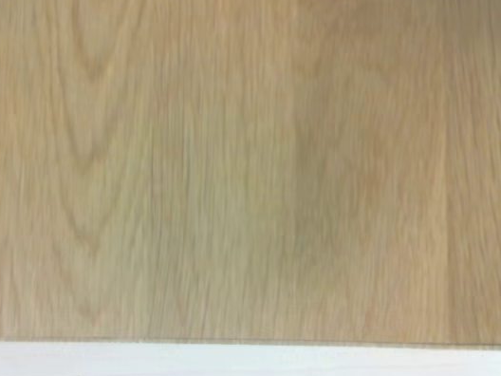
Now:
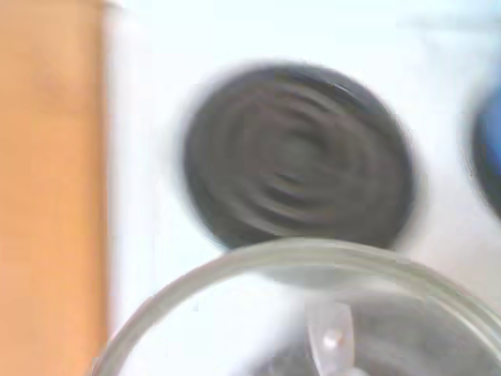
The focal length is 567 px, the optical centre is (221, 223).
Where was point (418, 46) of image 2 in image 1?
out of view
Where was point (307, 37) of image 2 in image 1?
out of view
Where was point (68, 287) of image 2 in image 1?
out of view
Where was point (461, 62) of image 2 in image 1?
out of view
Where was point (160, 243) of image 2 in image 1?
out of view
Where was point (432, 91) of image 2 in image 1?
out of view
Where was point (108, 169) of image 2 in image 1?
out of view
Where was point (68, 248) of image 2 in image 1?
out of view
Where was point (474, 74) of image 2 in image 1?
out of view
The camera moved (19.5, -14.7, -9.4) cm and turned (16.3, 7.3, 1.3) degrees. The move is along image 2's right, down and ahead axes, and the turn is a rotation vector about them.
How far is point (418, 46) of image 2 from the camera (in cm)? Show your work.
Match in image 1: out of view, so can't triangulate
Depth ≈ 44.4 cm
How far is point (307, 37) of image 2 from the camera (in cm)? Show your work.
Match in image 1: out of view, so can't triangulate
Depth ≈ 44.0 cm
